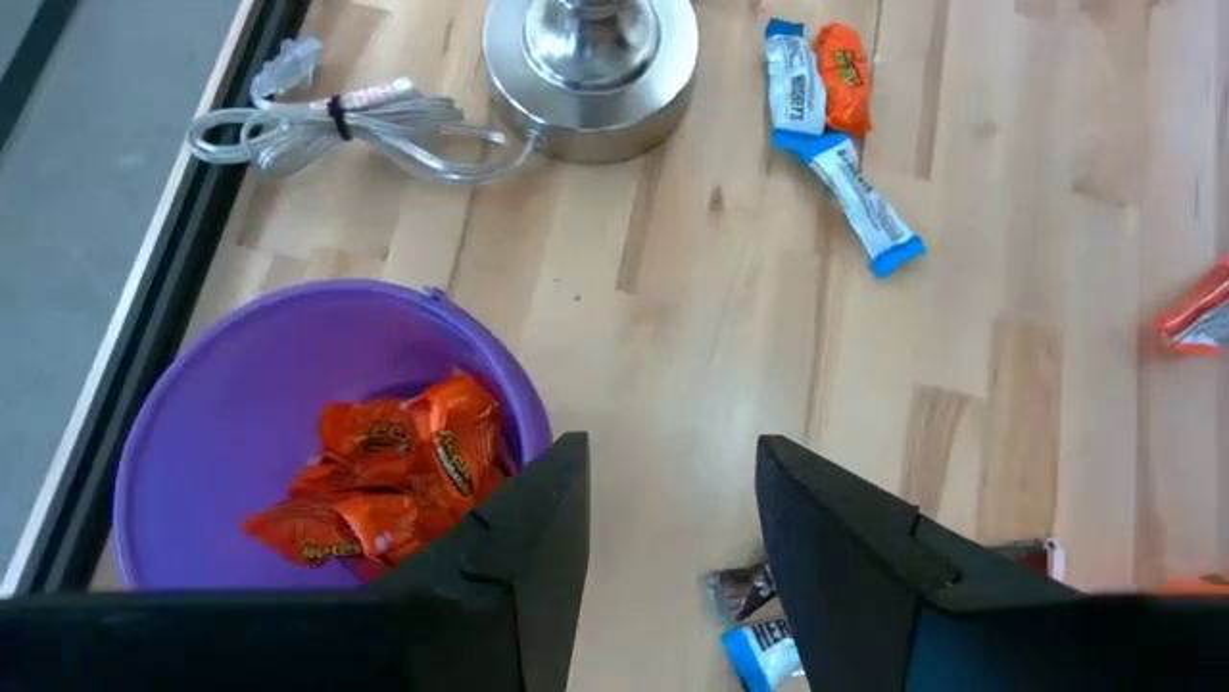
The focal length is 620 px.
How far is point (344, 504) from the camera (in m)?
0.261
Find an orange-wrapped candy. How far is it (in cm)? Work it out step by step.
Pixel: (411, 464)
Opposite edges: (283, 503), (503, 448)
Span in pixels = √((503 - 283)² + (503 - 448)²) = 227 px
True span ≈ 9.9 cm
Depth = focal length × true span / span in pixels = 620 × 9.9 / 227 = 27.0 cm
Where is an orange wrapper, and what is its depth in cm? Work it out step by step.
Pixel: (838, 41)
Opposite edges: (825, 84), (870, 76)
Span in pixels = √((870 - 825)² + (84 - 76)²) = 46 px
True span ≈ 2.9 cm
Depth = focal length × true span / span in pixels = 620 × 2.9 / 46 = 39.1 cm
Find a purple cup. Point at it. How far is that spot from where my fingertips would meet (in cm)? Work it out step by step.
Where the fingertips would meet: pixel (677, 460), depth ≈ 11.0 cm
Purple cup: pixel (335, 339), depth ≈ 26.8 cm
Forward = object depth - fingertip depth = 26.8 - 11.0 = 15.8 cm
Right of the fingertips ≈ -13.3 cm
Down from the fingertips ≈ -2.5 cm
Straight-line distance = √(forward² + right² + down²) = √(15.8² + (-13.3)² + (-2.5)²) = 20.8 cm
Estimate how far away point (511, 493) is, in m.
0.080
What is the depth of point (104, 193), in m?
1.275
